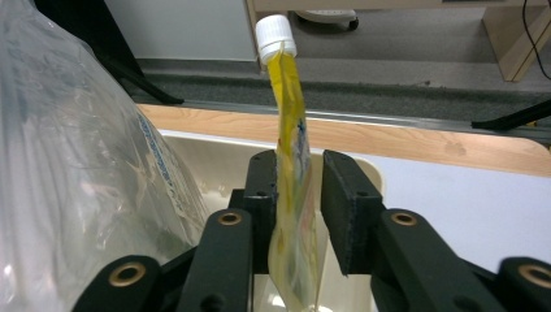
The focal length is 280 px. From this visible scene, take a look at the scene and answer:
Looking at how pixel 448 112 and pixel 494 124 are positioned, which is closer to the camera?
pixel 494 124

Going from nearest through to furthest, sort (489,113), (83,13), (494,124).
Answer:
(494,124) → (489,113) → (83,13)

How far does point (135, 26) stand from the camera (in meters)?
1.469

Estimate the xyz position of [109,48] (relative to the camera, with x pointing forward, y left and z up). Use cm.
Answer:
(133.9, 78.8, 51.0)

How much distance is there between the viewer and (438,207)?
293mm

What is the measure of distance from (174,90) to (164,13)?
1.232 ft

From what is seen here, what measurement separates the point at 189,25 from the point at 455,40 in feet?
4.437

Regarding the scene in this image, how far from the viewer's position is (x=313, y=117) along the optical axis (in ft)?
4.073

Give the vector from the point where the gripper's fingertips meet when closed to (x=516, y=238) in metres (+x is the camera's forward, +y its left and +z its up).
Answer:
(0.151, -0.218, -0.072)

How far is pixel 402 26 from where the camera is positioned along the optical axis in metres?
1.590

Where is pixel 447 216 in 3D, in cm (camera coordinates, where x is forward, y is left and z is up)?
(28.5, -17.6, -6.2)

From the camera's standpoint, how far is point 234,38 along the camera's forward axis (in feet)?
4.575

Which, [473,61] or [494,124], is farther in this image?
[473,61]

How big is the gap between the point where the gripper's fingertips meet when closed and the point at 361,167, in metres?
0.137

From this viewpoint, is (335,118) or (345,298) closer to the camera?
(345,298)

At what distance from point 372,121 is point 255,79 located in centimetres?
64.5

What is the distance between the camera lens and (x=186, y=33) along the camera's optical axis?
1.431 metres

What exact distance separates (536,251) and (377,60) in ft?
4.387

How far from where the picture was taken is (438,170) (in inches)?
12.56

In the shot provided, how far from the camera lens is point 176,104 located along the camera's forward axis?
1.440m

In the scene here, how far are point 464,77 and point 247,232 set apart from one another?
59.93 inches

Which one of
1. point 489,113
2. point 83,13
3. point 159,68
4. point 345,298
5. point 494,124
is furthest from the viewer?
point 159,68

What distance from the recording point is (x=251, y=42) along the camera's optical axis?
1394 mm

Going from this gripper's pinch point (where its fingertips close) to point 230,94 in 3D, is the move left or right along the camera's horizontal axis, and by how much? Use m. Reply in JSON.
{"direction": "left", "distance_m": 0.234}

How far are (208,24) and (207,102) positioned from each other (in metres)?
0.373

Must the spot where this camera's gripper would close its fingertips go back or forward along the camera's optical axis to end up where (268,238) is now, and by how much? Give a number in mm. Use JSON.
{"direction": "back", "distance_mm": 32}

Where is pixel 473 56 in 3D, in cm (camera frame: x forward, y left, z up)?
(134.6, -95.5, 47.6)
